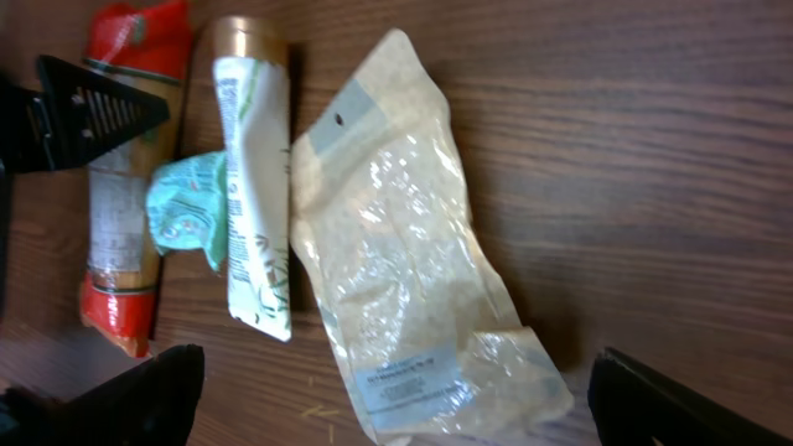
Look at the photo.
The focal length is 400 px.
The distance from the camera to the teal packet at (x=186, y=198) comes out to 303 mm.
To line the gripper up with the teal packet at (x=186, y=198), it needs to move 158 mm to the left.
